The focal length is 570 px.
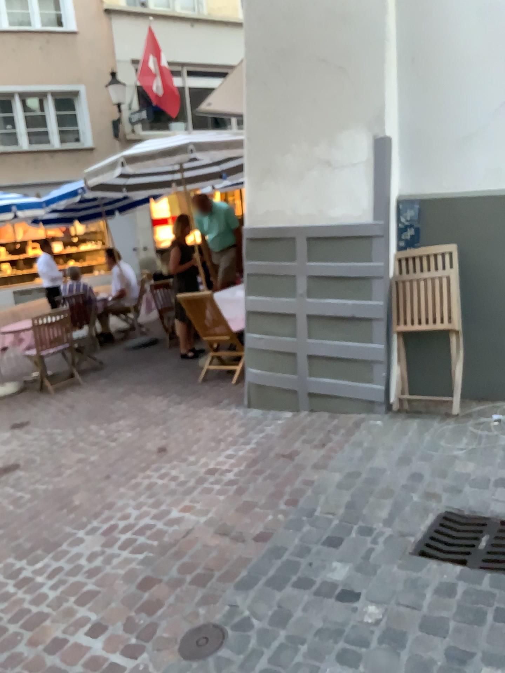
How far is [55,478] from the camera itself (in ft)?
12.5

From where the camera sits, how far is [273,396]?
14.1ft

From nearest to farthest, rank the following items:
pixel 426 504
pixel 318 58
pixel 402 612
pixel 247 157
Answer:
pixel 402 612 < pixel 426 504 < pixel 318 58 < pixel 247 157

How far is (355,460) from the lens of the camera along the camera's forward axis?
3156 mm

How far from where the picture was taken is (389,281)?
3.63 meters

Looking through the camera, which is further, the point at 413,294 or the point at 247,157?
the point at 247,157

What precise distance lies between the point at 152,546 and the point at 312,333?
6.12ft

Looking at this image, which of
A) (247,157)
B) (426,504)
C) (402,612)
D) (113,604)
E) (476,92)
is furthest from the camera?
(247,157)

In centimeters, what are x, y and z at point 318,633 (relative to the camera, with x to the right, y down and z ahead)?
(23, 104, 194)

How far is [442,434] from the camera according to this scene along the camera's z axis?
10.8ft

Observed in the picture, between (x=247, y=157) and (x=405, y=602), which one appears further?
(x=247, y=157)

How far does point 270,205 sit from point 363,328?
109cm

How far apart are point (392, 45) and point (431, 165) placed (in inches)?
29.8

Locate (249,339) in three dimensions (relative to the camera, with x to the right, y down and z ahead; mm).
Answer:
(-11, 76, 4297)

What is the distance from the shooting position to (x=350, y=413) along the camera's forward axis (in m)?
3.93

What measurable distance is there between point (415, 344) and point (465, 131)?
54.0 inches

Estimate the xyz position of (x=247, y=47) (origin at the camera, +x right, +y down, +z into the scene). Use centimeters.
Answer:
(-3, -193, 388)

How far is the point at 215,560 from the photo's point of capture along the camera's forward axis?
2490mm

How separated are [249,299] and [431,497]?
2.08 metres

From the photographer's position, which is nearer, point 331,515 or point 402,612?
point 402,612

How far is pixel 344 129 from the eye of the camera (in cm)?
360

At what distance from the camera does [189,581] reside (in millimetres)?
2385

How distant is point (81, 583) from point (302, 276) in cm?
234
